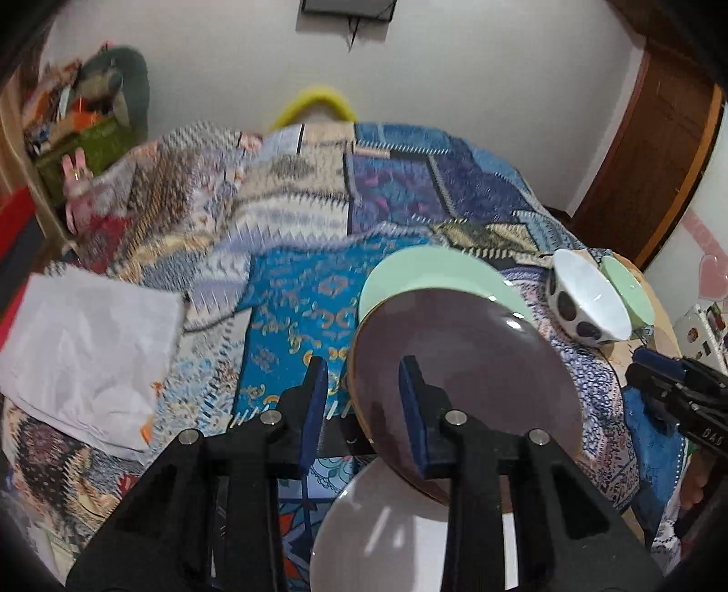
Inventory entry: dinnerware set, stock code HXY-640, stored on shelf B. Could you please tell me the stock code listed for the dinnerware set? The stock code listed for the dinnerware set is HXY-640.
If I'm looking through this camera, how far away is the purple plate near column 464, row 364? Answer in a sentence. The depth is 198 millimetres.
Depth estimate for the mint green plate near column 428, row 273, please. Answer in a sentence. Its depth is about 277 millimetres.
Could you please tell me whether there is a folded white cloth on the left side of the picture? Yes, there is.
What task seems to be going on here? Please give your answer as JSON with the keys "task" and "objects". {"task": "handling or arranging dishes", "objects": ["plates", "bowls"]}
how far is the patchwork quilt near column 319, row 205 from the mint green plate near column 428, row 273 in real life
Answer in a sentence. I'd say 238 millimetres.
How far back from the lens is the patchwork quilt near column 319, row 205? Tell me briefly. 429 millimetres.
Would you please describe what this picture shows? A black gripper is held over several plates on a patchwork-covered surface, with bowls and part of another gripper on the right and a white cloth on the left.
